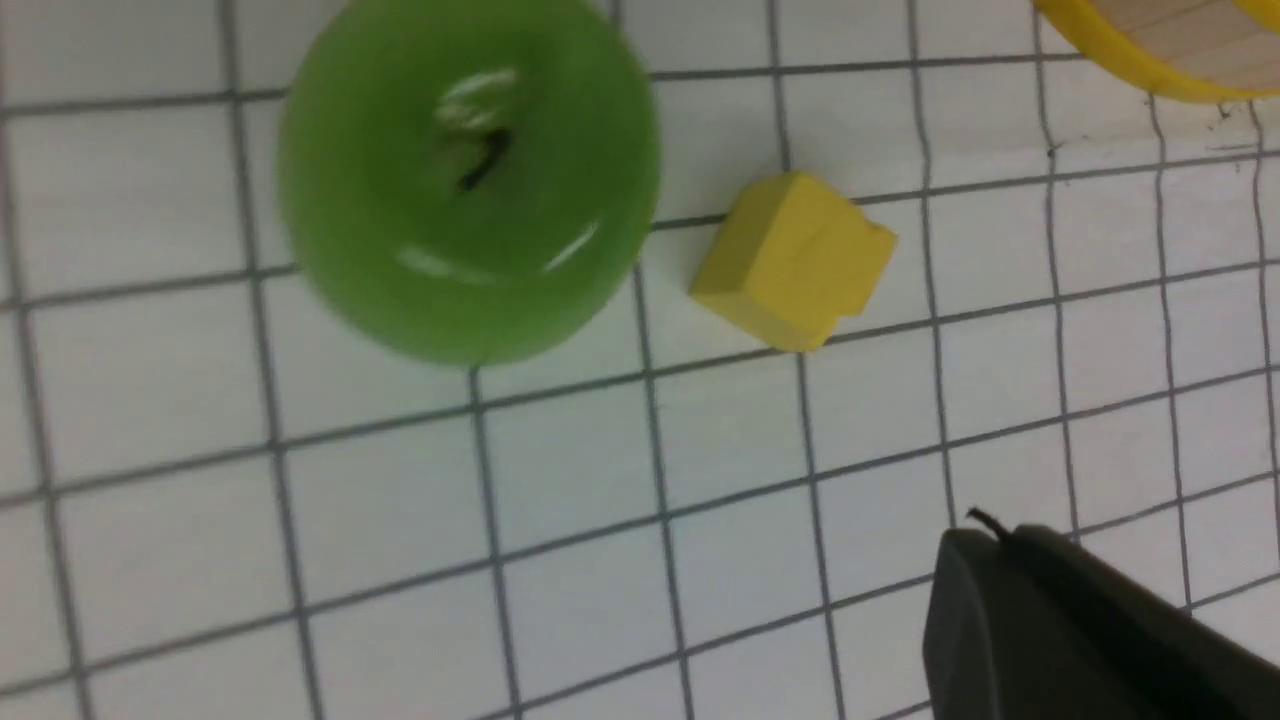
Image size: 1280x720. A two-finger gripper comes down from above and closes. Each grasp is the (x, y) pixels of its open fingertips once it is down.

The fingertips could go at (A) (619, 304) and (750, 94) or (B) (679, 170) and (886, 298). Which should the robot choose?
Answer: B

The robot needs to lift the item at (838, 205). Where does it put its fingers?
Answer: [[653, 221], [876, 320]]

